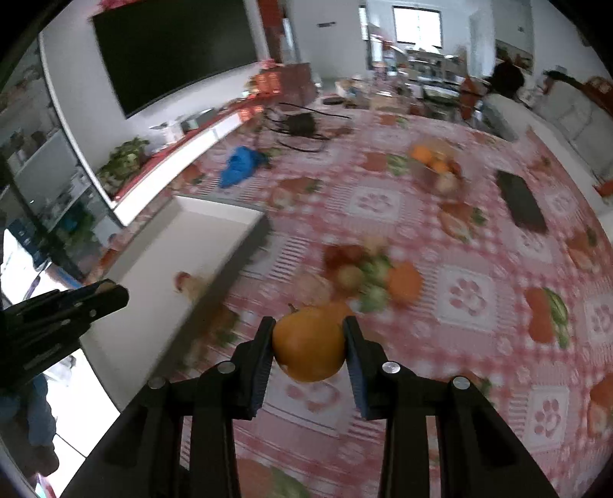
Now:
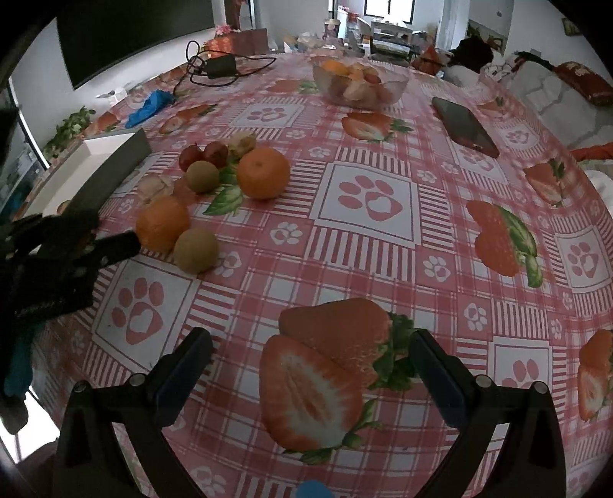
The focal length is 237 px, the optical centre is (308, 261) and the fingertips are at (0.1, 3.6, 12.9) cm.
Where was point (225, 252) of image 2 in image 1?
[384, 344]
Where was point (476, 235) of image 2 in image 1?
[529, 318]
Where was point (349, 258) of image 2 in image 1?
[458, 345]
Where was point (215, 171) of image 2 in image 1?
[362, 274]
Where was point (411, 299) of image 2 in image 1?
[490, 368]
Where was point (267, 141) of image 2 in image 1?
[387, 239]
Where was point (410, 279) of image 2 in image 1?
[489, 355]
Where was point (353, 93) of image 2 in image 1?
[444, 189]
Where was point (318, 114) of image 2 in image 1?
[417, 206]
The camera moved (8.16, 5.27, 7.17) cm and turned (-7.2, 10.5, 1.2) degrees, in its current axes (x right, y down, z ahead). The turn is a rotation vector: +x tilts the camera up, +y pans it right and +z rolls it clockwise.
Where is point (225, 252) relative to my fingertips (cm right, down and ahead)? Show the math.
Match in image 1: (384, 344)
Lens distortion: too large to triangulate
Estimated depth ≈ 13.8 cm
Right of the camera ≈ -5.1 cm
Down from the camera ≈ -0.6 cm
From the fingertips = (right, down, depth) - fingertips = (-5.1, -0.6, 13.8) - (0.1, 3.6, 12.9) = (-5.2, -4.2, 0.9) cm
Between the fingers? no
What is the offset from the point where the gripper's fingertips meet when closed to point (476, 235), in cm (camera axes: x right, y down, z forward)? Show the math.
Match in image 1: (529, 318)
Lens distortion: too large to triangulate
Estimated depth ≈ 14.6 cm
Right of the camera ≈ 12.8 cm
Down from the camera ≈ -2.0 cm
From the fingertips = (right, down, depth) - fingertips = (12.8, -2.0, 14.6) - (0.1, 3.6, 12.9) = (12.7, -5.6, 1.7) cm
Between the fingers? no
